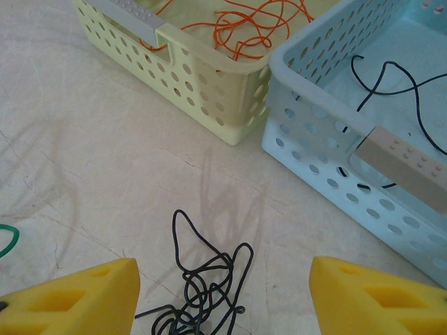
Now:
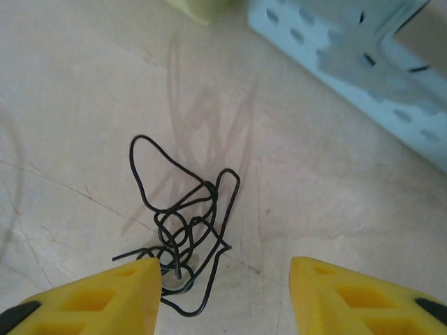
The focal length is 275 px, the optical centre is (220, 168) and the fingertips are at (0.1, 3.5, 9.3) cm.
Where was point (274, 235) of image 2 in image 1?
[280, 309]
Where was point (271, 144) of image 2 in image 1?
[277, 231]
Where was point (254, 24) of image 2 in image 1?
[266, 147]
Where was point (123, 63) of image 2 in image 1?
[170, 163]
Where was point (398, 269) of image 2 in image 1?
out of view
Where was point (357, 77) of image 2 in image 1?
[339, 185]
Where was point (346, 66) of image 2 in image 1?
[330, 177]
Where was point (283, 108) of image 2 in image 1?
[286, 205]
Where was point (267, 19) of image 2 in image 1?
[276, 145]
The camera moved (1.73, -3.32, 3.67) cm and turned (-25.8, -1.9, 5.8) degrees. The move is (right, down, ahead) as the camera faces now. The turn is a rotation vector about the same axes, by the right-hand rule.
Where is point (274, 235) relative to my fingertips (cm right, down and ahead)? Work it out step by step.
In image 1: (280, 309)
Lens distortion: small
Corrected for the turn = (280, 309) rotated by (25.8, 1.9, -5.8) degrees = (289, 169)
Parallax in y = 169 - 235 = -66 px
Pixels from centre = 169 - 168 = 1 px
Depth = (focal length * move down - pixels from centre * move ahead) / parallax = (275 * (-3.32) - 1 * 3.67) / (-66) = (-913 - 3.67) / (-66) = -916.67 / (-66) = 13.9 cm
Right of the camera = (x - centre x) * depth / focal length = (274 - 220) * 13.9 / 275 = 2.7 cm
Down from the camera = (y - centre y) * depth / focal length = (235 - 168) * 13.9 / 275 = 3.4 cm
Offset = (right, down, depth) - fingertips = (2.7, 3.4, 13.9) - (0.1, 3.5, 9.3) = (2.6, -0.1, 4.6) cm
Between the fingers? no
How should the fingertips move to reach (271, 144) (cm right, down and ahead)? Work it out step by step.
In image 1: (277, 231)
Lens distortion: small
Corrected for the turn = (277, 231) rotated by (25.8, 1.9, -5.8) degrees = (287, 98)
Parallax in y = 98 - 144 = -46 px
Pixels from centre = 98 - 168 = -70 px
Depth = (focal length * move down - pixels from centre * move ahead) / parallax = (275 * (-3.32) - (-70) * 3.67) / (-46) = (-913 - (-256.9)) / (-46) = -656.1 / (-46) = 14.3 cm
Right of the camera = (x - centre x) * depth / focal length = (271 - 220) * 14.3 / 275 = 2.7 cm
Down from the camera = (y - centre y) * depth / focal length = (144 - 168) * 14.3 / 275 = -1.2 cm
Offset = (right, down, depth) - fingertips = (2.7, -1.2, 14.3) - (0.1, 3.5, 9.3) = (2.6, -4.7, 5.0) cm
Between the fingers? no
